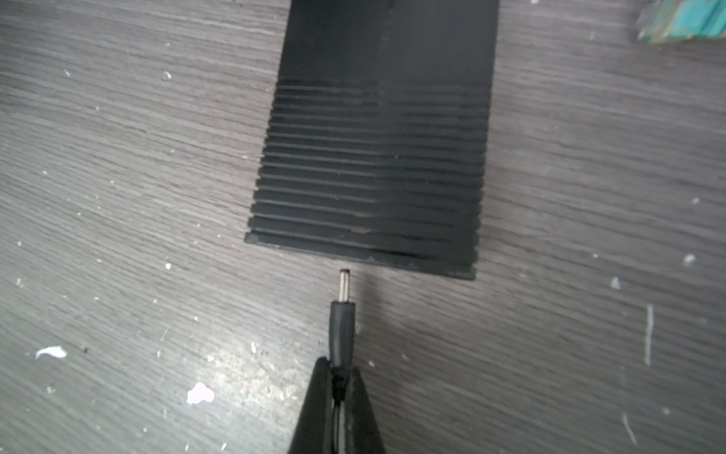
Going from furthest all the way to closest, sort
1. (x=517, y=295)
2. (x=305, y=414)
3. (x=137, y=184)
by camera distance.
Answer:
(x=137, y=184), (x=517, y=295), (x=305, y=414)

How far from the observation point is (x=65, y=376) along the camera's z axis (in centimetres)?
11.5

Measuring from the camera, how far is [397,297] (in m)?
0.100

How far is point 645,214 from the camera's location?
93 millimetres

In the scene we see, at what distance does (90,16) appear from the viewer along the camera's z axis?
13.8cm

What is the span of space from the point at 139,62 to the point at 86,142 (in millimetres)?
45

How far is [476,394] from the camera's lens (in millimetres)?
93

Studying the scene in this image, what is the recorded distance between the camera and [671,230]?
9.2 cm

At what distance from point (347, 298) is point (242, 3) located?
5.29 inches

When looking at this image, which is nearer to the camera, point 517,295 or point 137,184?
point 517,295

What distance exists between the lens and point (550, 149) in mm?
100

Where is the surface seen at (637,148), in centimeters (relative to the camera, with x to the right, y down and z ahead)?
(9.1, -2.4, 9.6)

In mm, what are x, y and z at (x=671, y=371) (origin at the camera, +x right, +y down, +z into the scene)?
(92, 40, 87)

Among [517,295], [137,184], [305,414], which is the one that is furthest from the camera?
[137,184]

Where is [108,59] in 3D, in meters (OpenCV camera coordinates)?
(-0.129, -0.079, 0.133)

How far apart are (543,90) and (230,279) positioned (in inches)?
5.34

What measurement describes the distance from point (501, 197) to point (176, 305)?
132mm

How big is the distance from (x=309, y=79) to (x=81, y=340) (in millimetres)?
143

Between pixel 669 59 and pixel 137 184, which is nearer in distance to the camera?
pixel 669 59

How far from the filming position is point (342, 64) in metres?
0.100

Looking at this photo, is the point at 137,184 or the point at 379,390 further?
the point at 137,184

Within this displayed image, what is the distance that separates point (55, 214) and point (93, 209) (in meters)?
0.022

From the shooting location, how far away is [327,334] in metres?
0.102
